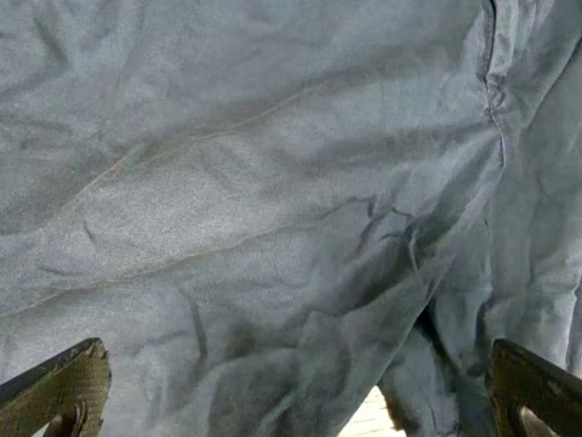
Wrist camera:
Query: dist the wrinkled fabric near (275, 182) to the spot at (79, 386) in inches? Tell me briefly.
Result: Estimated: 6.1 inches.
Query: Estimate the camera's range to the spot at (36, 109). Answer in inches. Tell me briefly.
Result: Depth: 7.4 inches.
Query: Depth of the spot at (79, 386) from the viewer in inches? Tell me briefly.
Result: I'd say 3.3 inches.
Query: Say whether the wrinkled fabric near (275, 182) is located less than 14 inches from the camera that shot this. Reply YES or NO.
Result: YES.
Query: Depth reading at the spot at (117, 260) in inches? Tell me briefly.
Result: Roughly 8.0 inches.
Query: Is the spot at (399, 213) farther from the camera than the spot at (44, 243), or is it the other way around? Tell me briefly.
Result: I think the spot at (399, 213).
